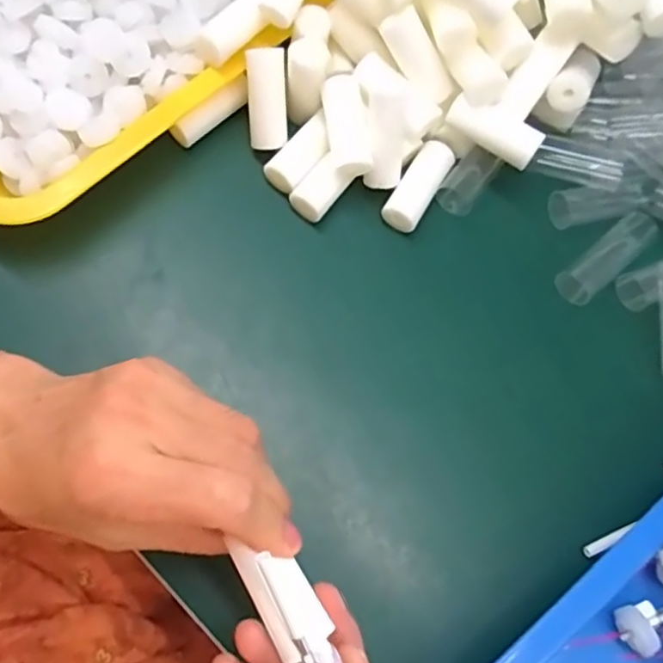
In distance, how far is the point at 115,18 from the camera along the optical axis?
32.2 cm

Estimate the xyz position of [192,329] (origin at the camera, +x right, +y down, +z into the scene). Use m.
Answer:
(-0.073, -0.001, 0.331)

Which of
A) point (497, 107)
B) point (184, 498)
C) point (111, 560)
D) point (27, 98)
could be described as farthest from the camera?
point (111, 560)

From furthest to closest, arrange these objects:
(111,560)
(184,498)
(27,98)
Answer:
(111,560), (27,98), (184,498)

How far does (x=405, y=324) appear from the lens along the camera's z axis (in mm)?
352

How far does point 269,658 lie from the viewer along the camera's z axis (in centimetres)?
22.9

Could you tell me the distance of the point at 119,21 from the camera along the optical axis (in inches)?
12.78

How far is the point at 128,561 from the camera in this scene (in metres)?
0.47

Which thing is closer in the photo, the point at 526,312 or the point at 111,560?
the point at 526,312

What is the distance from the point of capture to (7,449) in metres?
0.23

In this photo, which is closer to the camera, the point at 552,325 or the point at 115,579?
the point at 552,325

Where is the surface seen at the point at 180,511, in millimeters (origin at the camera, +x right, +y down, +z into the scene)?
(-49, 58, 202)

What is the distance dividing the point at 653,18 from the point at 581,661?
303 mm

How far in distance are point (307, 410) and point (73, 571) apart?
25.0 centimetres

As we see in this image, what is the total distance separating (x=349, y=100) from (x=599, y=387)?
202mm

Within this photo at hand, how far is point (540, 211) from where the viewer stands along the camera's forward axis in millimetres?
366

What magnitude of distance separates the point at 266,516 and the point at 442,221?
0.21 m

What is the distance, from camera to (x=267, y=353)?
336 millimetres

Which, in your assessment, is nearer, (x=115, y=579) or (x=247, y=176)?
(x=247, y=176)

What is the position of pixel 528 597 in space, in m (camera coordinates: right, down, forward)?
(0.092, 0.125, 0.307)

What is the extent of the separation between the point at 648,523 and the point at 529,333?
0.355ft

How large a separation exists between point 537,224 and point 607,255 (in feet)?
0.13

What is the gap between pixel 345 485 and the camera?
318 mm
